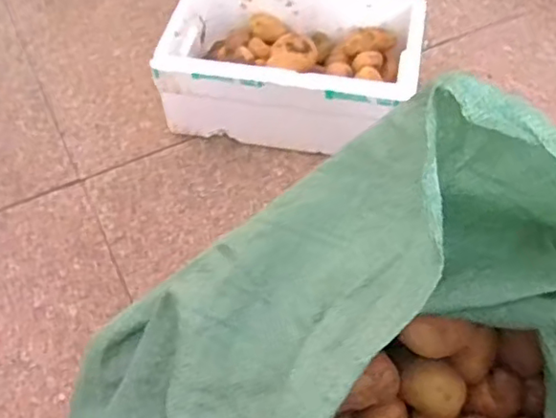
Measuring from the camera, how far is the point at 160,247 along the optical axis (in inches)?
37.01

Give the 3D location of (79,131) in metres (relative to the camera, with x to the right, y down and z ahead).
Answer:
(-0.351, -0.137, 1.117)

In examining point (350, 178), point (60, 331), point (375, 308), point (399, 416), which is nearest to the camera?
point (375, 308)

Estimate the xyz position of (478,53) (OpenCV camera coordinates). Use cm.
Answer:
(39.6, -30.7, 121.5)

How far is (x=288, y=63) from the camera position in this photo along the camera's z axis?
102.4 cm

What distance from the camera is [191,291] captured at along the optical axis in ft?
1.469

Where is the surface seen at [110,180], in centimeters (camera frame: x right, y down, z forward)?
(-27.4, -4.7, 103.4)

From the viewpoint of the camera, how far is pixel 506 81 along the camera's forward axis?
120.8 cm

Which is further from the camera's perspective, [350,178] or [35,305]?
[35,305]

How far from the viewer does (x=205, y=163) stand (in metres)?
1.049

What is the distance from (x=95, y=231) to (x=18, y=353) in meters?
0.209

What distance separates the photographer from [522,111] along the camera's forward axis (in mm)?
364

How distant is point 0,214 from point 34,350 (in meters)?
0.257

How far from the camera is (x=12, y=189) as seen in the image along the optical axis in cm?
102.4

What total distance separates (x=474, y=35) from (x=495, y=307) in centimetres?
92.6

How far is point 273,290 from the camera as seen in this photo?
16.92 inches

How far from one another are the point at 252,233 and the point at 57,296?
0.537 meters

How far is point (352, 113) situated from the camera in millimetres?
931

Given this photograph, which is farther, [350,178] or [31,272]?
[31,272]

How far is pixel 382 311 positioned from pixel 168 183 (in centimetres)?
71.4

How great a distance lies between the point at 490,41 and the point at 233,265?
97.8cm

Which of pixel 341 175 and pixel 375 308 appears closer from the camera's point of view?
pixel 375 308

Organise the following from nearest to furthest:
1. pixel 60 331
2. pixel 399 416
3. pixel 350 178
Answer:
pixel 350 178, pixel 399 416, pixel 60 331
